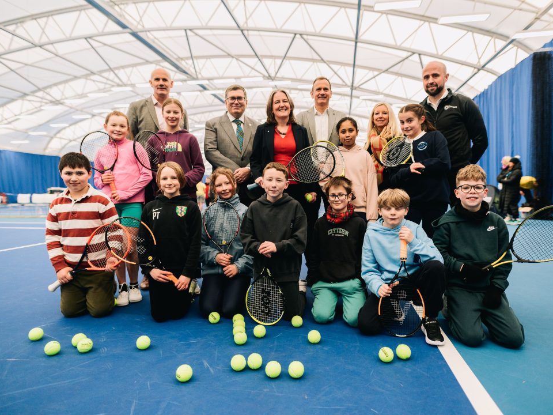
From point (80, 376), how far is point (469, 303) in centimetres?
289

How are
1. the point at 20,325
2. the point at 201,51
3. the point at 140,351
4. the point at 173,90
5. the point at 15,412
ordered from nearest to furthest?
1. the point at 15,412
2. the point at 140,351
3. the point at 20,325
4. the point at 201,51
5. the point at 173,90

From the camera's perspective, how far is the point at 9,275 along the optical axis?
4.81 meters

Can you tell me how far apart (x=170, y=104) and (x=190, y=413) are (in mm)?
3034

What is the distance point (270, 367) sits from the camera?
2.14 m

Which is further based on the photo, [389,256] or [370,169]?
[370,169]

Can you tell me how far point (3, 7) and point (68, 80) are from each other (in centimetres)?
802

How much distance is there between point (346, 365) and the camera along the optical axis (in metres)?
2.28

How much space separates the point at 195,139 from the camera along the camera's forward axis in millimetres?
3987

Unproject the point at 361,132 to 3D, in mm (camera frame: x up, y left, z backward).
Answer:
(7687, -8723, -33876)

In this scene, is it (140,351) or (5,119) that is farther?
(5,119)

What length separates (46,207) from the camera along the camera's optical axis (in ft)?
72.9

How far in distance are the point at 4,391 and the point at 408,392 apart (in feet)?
7.94

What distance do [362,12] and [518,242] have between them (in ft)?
38.2

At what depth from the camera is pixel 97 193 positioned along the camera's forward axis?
347 centimetres

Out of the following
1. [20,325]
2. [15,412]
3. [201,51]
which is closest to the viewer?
[15,412]

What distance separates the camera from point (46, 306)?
3562mm

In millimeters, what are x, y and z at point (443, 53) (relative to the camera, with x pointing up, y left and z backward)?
(6710, -7326, -14332)

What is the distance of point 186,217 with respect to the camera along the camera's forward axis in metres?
3.37

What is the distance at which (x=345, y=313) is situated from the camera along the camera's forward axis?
301 cm

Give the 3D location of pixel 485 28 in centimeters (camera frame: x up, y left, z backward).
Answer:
(673, -787, -1228)

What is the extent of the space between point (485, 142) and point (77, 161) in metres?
4.25

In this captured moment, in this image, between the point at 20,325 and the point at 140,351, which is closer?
the point at 140,351
